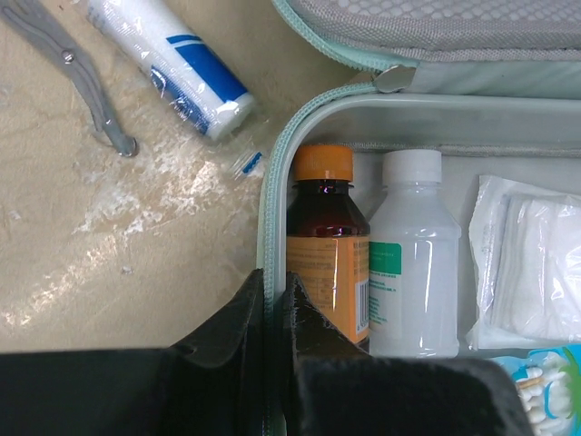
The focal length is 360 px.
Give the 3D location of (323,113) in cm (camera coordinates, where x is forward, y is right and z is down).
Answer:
(12.1, 0.9, -3.7)

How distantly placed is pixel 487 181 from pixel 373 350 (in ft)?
0.38

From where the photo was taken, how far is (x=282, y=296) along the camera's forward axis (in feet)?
0.38

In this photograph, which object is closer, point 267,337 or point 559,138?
point 267,337

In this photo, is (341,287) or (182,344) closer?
(182,344)

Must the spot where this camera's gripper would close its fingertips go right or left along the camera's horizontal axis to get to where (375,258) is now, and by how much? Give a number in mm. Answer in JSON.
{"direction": "right", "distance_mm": 46}

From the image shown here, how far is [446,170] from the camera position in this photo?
0.648 feet

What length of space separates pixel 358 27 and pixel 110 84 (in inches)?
5.33

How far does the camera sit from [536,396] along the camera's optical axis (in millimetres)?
197

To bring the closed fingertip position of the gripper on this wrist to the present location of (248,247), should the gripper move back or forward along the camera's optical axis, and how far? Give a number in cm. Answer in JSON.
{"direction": "forward", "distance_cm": 4.8}

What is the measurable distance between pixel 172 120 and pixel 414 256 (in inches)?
5.56

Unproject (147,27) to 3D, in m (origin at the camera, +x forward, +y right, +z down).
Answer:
(0.159, -0.068, -0.088)

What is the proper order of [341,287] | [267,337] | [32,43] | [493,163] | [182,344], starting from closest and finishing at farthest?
[182,344], [267,337], [341,287], [32,43], [493,163]

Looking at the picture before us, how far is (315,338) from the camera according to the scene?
80 millimetres

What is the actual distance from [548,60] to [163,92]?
0.520 feet

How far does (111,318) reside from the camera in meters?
0.18

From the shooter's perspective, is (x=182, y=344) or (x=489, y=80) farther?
(x=489, y=80)

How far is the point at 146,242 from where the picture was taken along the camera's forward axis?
0.18 m

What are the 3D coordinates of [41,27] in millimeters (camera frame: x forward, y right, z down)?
(171, -125, -94)

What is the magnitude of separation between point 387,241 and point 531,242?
0.09 metres

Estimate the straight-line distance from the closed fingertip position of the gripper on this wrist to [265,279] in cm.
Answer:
3.0

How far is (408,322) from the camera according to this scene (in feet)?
0.53

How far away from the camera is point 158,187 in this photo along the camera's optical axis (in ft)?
0.61

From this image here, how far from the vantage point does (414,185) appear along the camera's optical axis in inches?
6.65

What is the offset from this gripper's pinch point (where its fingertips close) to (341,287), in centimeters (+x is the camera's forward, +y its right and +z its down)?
(0.2, 2.7, 0.4)

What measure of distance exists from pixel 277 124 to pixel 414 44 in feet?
0.33

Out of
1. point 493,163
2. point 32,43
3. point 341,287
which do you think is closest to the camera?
point 341,287
